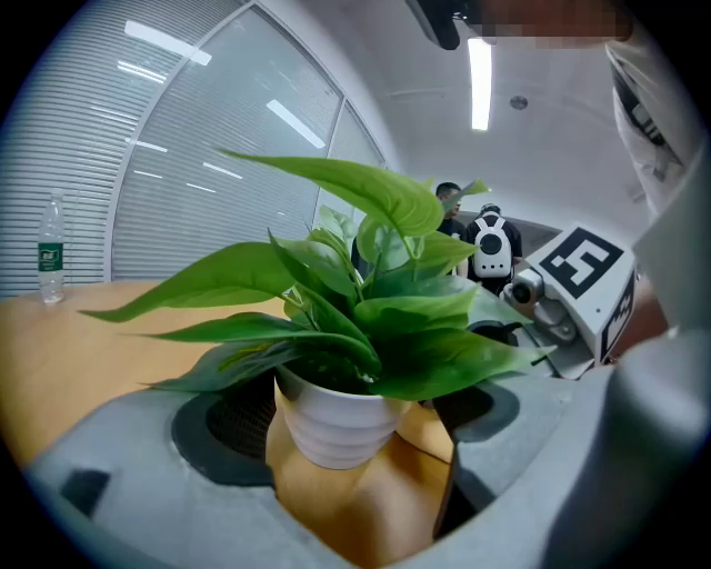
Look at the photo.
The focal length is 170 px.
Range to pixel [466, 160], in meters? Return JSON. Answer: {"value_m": 2.370}
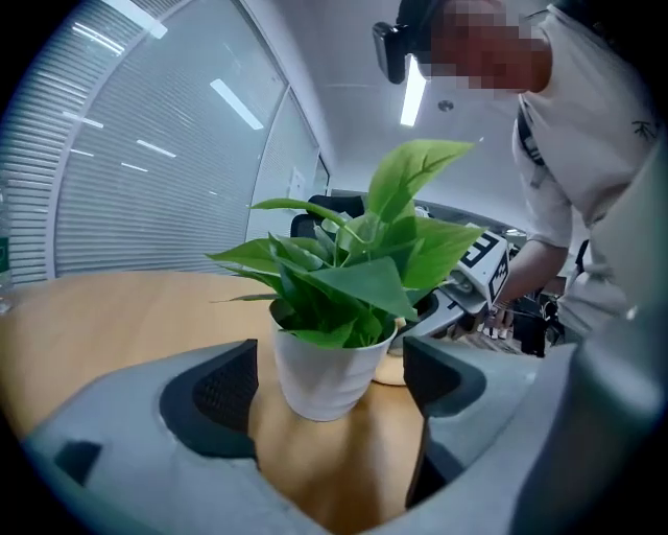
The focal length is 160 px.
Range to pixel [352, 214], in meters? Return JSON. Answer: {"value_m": 0.872}
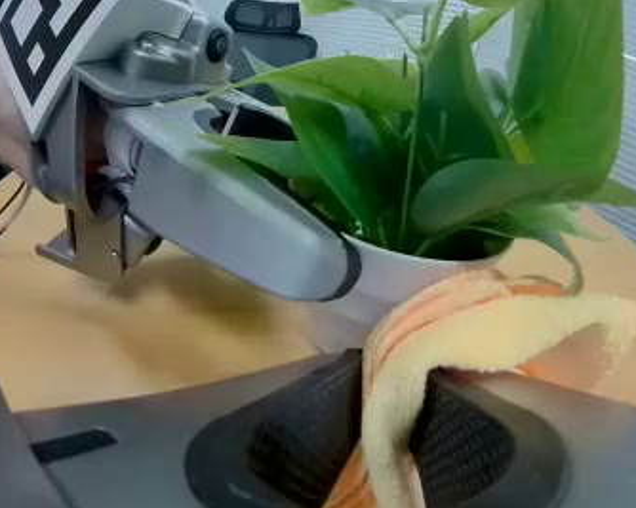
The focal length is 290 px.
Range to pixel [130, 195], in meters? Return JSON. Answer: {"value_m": 0.106}
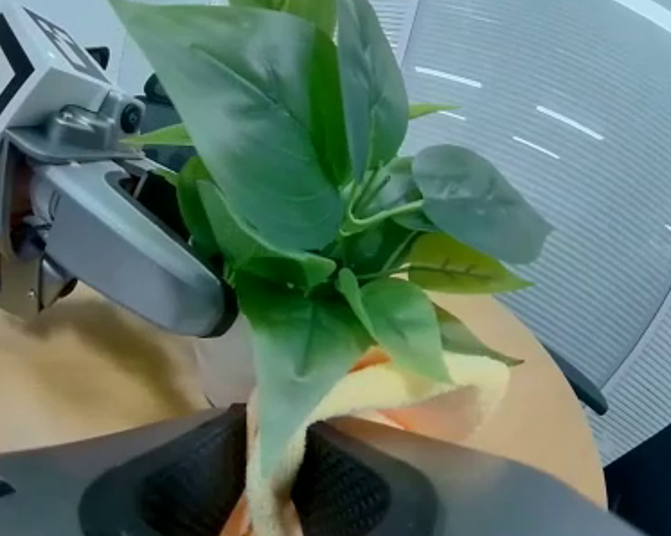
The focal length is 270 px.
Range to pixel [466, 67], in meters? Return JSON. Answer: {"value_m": 0.747}
